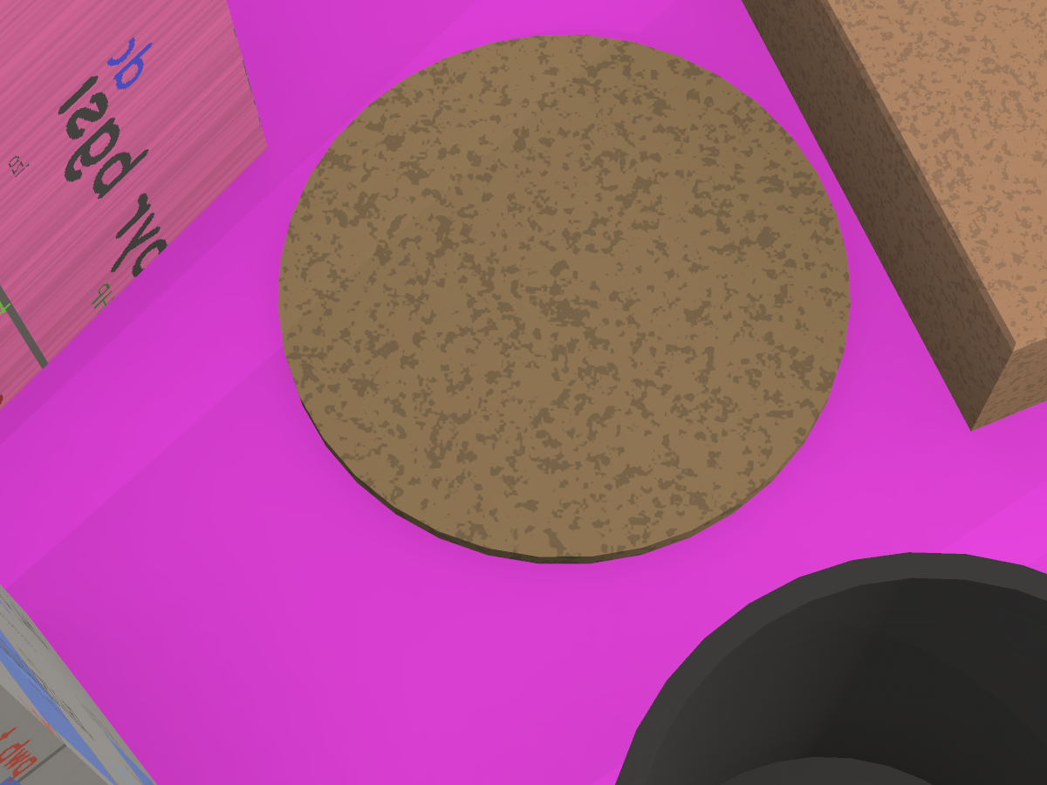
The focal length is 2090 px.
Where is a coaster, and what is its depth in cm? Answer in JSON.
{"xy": [564, 298], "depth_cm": 35.5}
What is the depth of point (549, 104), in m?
0.369
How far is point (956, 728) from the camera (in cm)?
29.1
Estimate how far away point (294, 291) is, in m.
0.356
